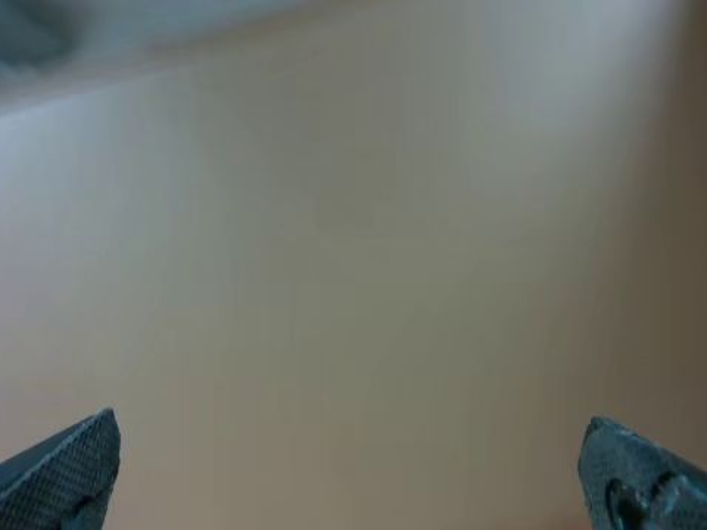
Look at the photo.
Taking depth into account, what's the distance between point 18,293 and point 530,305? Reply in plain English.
About 630 millimeters apart.
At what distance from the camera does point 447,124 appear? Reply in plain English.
The camera is 533 millimeters from point 447,124.
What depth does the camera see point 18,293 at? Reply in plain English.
601 millimeters or so.
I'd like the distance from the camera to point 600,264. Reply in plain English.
527 millimeters or so.
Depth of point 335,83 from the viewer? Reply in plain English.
I'd say 545 millimeters.
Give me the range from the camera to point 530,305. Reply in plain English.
Estimated at 538 millimeters.
